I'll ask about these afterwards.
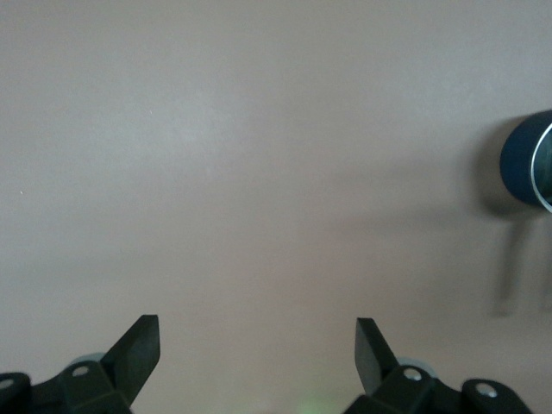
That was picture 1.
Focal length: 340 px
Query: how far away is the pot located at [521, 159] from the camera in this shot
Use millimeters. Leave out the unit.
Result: 495
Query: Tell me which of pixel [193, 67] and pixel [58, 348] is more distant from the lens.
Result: pixel [58, 348]
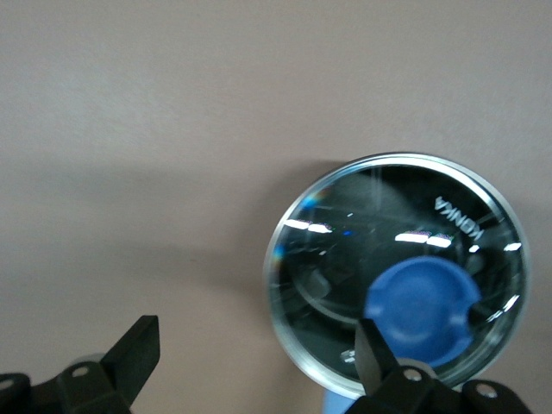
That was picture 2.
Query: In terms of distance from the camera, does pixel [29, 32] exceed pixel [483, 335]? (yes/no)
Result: Yes.
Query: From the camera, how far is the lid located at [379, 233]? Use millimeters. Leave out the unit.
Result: 224
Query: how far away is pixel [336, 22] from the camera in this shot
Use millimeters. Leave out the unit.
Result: 280
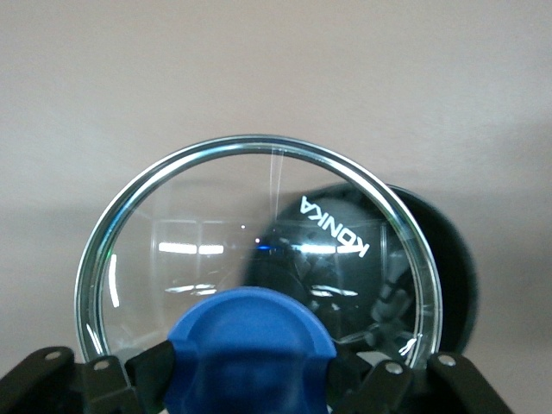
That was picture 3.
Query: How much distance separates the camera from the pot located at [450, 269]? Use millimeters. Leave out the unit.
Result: 290
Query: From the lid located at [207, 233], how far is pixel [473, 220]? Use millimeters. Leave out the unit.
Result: 243
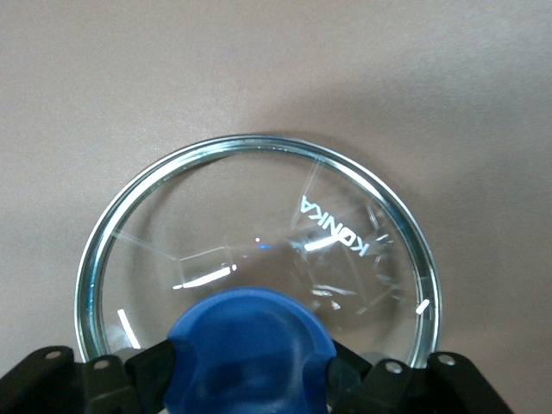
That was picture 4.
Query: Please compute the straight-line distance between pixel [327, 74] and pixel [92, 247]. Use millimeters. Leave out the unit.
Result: 147
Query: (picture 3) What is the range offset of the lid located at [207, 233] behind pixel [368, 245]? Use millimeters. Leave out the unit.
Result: 76
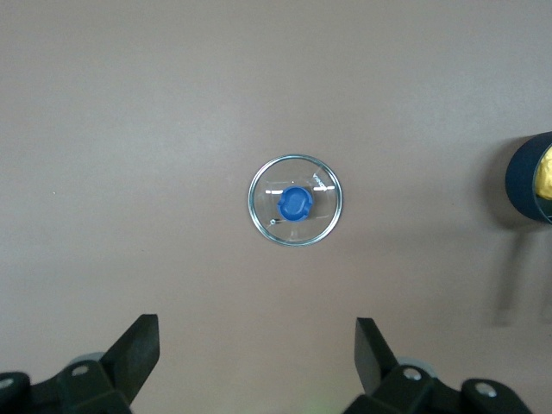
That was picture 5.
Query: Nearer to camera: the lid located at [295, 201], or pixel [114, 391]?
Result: pixel [114, 391]
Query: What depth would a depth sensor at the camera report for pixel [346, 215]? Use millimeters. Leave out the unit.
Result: 626
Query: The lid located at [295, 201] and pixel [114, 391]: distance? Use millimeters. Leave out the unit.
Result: 491
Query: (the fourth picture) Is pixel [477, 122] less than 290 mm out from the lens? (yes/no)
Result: Yes.
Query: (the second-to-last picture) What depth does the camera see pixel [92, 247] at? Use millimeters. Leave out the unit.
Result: 172
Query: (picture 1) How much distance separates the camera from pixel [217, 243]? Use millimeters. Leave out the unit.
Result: 609
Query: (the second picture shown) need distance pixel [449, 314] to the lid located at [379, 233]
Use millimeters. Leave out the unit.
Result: 63
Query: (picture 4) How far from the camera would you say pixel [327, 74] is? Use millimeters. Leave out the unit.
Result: 159
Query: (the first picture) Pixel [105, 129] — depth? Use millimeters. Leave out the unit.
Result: 580
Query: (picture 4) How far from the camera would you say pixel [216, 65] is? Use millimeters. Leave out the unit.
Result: 161
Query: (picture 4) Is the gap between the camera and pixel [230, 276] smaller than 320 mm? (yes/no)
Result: Yes.
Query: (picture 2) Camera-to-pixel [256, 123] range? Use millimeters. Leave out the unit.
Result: 296
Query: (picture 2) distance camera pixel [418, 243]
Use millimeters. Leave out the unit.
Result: 222
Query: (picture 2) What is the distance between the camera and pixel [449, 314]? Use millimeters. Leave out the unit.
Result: 195
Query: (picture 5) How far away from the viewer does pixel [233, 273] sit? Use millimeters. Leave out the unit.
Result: 656
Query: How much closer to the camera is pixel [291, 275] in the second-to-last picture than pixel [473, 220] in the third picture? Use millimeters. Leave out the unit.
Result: 129
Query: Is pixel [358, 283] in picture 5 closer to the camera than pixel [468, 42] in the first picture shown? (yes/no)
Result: No.
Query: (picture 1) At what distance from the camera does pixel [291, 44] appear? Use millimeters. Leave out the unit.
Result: 540
